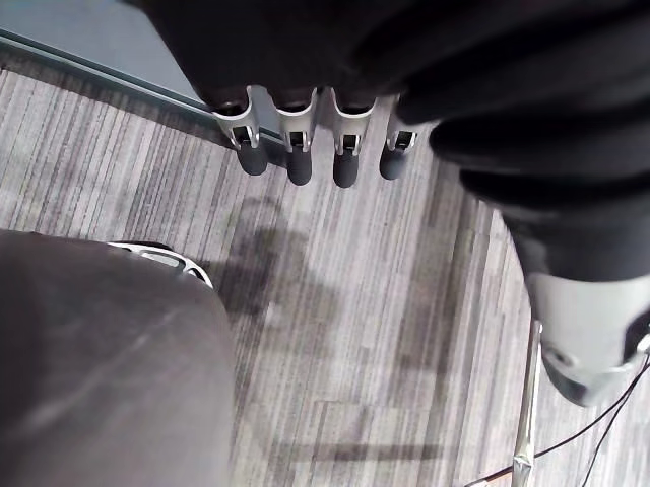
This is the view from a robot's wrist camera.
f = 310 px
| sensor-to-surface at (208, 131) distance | 57.4 cm |
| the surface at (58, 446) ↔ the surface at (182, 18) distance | 16.0 cm |
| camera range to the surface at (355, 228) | 67.2 cm |
